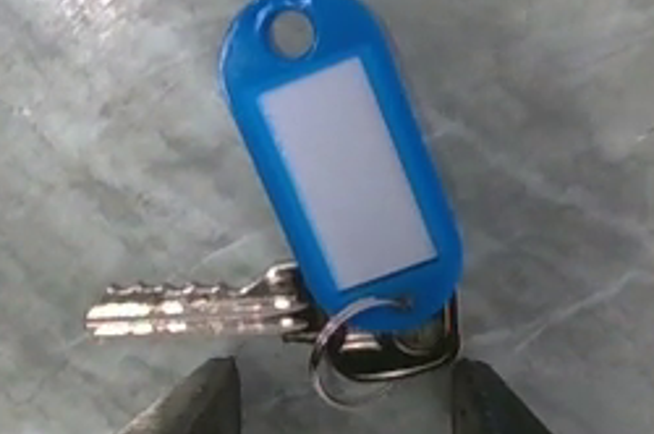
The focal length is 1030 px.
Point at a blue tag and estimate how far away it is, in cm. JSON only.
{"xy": [315, 90], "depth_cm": 13.3}
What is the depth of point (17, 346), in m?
0.150
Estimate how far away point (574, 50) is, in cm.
13.3
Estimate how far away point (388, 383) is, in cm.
15.1
